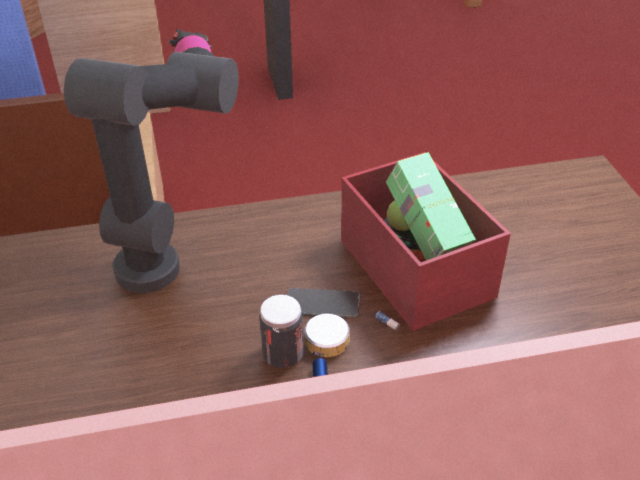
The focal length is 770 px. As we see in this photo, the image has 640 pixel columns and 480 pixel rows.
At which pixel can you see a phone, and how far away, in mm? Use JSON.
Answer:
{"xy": [326, 302], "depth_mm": 1527}

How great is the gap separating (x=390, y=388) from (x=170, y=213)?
34.59 inches

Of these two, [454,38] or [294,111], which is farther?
[454,38]

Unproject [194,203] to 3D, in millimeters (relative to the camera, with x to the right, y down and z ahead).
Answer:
(-494, -144, 3018)

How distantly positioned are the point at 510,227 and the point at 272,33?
6.789 ft

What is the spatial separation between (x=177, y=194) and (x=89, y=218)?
414 mm

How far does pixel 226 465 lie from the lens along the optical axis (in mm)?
793

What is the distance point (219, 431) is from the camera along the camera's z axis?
0.753m

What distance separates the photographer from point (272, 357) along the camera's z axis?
4.568 feet

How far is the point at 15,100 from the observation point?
7.994 feet

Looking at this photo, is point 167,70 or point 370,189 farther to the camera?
point 370,189

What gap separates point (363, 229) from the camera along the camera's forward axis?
154.9 centimetres

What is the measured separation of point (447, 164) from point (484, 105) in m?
0.523

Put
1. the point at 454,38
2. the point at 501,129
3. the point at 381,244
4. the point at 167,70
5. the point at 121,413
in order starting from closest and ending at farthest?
the point at 121,413, the point at 167,70, the point at 381,244, the point at 501,129, the point at 454,38

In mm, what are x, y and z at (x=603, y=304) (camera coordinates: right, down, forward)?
(565, 129, 1527)

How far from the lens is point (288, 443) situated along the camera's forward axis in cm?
79.0

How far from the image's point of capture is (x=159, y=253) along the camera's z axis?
151.8 cm

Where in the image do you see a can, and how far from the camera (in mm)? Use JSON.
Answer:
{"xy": [327, 335], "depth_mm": 1425}

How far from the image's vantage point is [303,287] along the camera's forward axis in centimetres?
157.2
